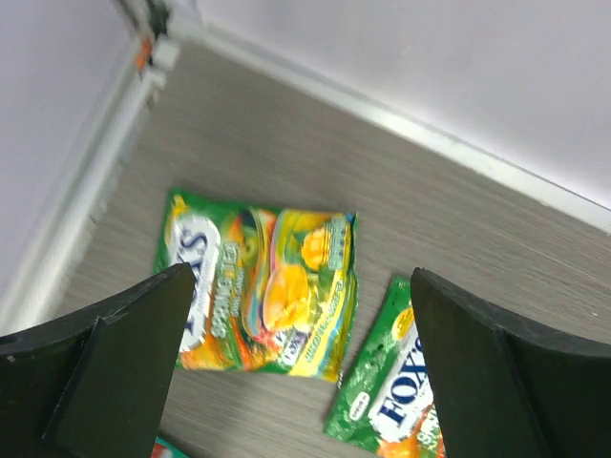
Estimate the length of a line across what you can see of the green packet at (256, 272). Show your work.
Real span ≈ 12.6 cm
Opposite edges: (242, 369), (266, 206)
Span in the image = √((266 - 242)² + (369 - 206)²) = 165 px
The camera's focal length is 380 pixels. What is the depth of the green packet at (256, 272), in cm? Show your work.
Depth = focal length × real span / span in the image = 380 × 12.6 / 165 = 29.0 cm
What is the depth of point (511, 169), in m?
0.334
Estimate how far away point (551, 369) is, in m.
0.065
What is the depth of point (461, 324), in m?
0.101
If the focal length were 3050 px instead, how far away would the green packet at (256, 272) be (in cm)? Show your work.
Depth = focal length × real span / span in the image = 3050 × 12.6 / 165 = 232.9 cm
